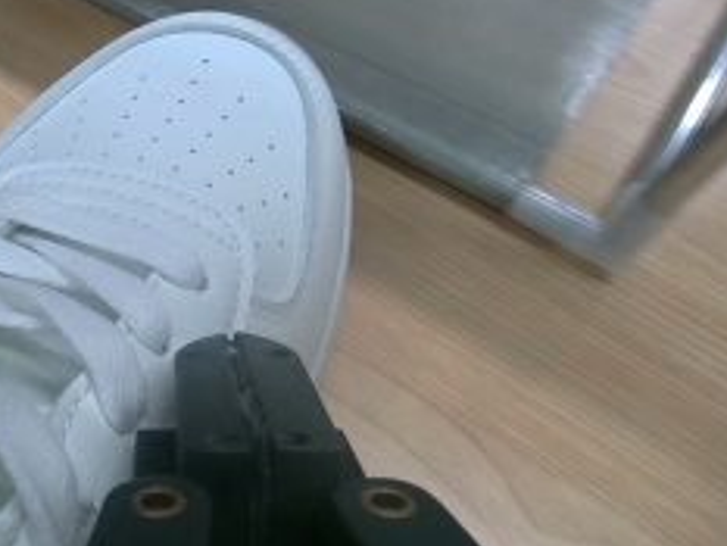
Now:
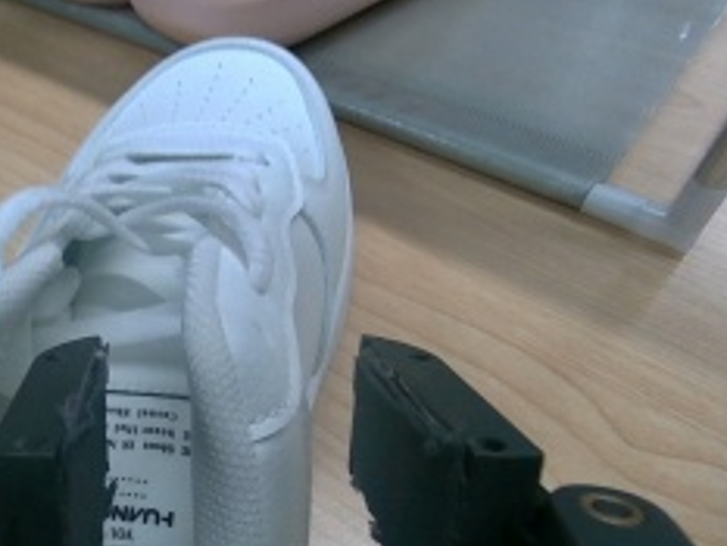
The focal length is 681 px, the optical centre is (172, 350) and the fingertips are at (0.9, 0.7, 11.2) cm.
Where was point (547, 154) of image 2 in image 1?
[473, 136]
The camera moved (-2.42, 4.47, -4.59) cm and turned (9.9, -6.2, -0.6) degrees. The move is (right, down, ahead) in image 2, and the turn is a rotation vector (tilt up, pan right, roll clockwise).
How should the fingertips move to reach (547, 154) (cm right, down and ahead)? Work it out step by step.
In image 1: (473, 136)
Lens distortion: small
With the camera's turn undone = (473, 136) rotated by (-9.9, 6.2, 0.6) degrees = (554, 255)
Disparity in y = 255 - 154 = 101 px
Pixels from centre = 255 - 350 = -95 px
Depth = (focal length × move down - pixels from centre × move ahead) / disparity = (681 × 4.47 - (-95) × (-4.59)) / 101 = (3044.07 - 436.05) / 101 = 2608.02 / 101 = 25.8 cm
Right of the camera ≈ 14.4 cm
Down from the camera ≈ -7.5 cm
Offset = (right, down, depth) - fingertips = (14.4, -7.5, 25.8) - (0.9, 0.7, 11.2) = (13.5, -8.2, 14.6) cm
Between the fingers? no
